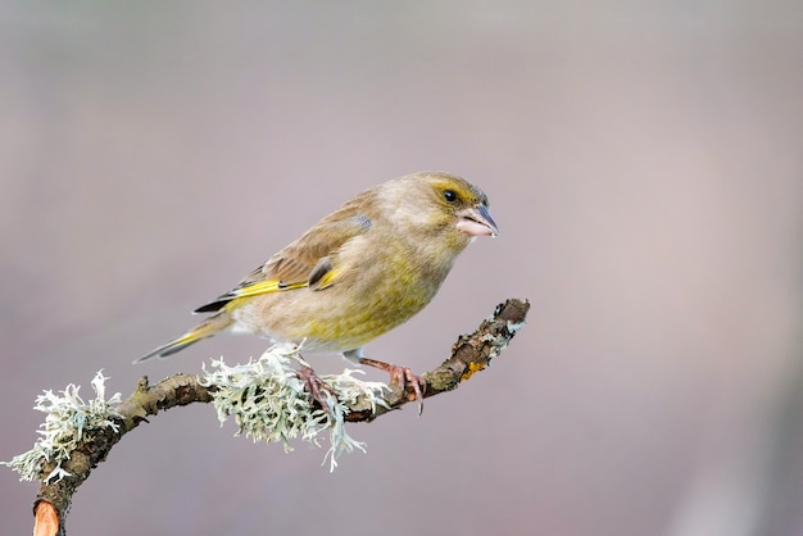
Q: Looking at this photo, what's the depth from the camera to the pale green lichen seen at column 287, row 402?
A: approximately 18.0 in
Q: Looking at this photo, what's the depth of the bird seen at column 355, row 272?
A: approximately 20.8 in
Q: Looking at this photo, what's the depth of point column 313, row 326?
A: approximately 20.7 in
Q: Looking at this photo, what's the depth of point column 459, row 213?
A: approximately 20.5 in
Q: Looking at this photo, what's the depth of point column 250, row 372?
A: approximately 18.0 in
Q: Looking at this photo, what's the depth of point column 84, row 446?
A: approximately 16.8 in
